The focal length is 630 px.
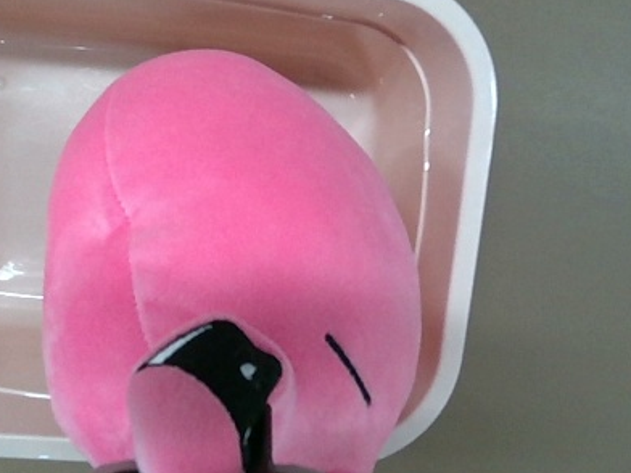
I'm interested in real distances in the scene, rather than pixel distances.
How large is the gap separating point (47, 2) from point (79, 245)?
0.207m

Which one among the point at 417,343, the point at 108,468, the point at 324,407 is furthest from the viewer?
the point at 417,343

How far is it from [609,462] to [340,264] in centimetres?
42.8

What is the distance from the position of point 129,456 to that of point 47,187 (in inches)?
11.64

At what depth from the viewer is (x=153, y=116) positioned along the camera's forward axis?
7.79 inches

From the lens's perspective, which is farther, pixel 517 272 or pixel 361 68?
pixel 517 272

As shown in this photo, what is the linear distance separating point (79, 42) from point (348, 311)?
0.298 m

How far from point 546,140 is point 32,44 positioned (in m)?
0.359

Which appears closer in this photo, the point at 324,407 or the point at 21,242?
the point at 324,407

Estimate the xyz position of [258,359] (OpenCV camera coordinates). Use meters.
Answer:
(-0.014, 0.029, 0.147)

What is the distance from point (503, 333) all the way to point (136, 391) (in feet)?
1.285

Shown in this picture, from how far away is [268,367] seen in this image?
0.148 meters

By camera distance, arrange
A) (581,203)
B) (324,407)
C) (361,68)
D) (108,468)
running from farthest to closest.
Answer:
(581,203), (361,68), (324,407), (108,468)

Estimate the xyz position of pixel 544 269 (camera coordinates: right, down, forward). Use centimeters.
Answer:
(16.8, 2.4, 47.5)

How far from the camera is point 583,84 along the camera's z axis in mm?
456

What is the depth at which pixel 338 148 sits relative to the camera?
0.698 feet

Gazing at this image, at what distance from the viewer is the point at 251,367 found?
0.144m

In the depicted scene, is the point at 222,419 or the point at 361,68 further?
the point at 361,68

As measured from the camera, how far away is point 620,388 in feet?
1.652

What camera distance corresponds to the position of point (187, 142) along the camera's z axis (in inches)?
7.61

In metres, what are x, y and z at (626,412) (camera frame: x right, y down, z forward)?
(0.242, 0.137, 0.508)

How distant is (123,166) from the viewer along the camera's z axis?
0.189 m

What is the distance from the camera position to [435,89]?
0.325 meters
